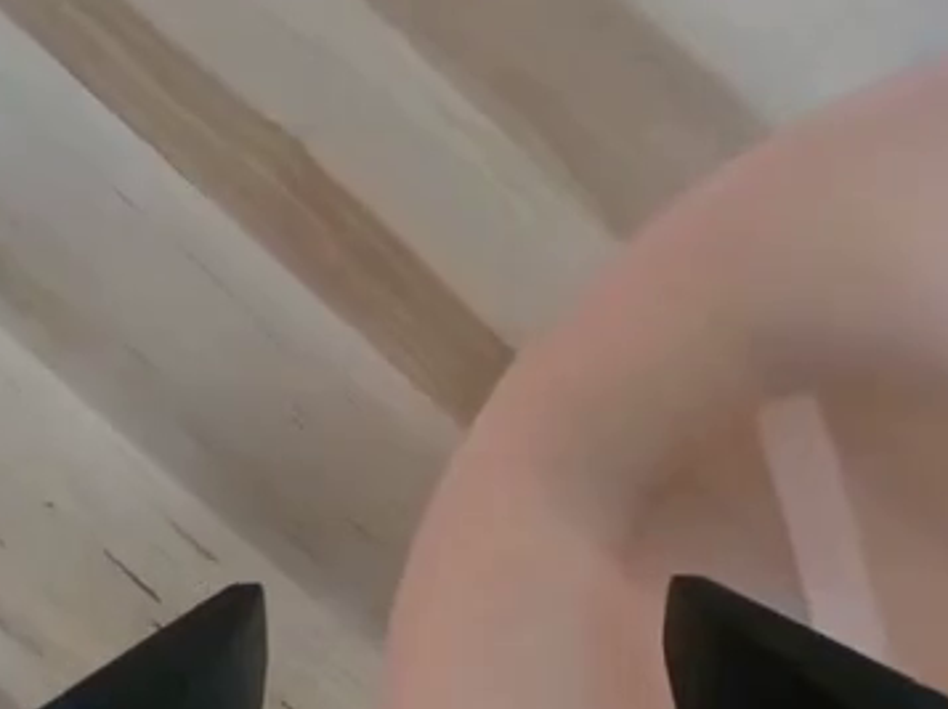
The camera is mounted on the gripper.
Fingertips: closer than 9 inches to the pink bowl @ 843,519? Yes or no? Yes
